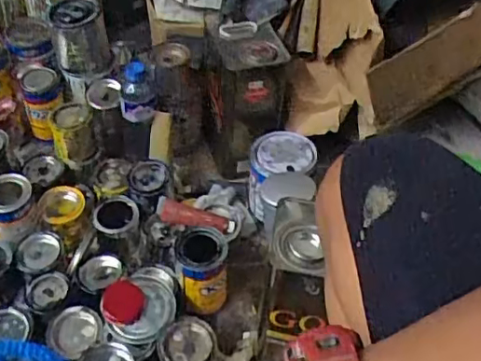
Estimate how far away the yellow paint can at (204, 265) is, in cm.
83.3
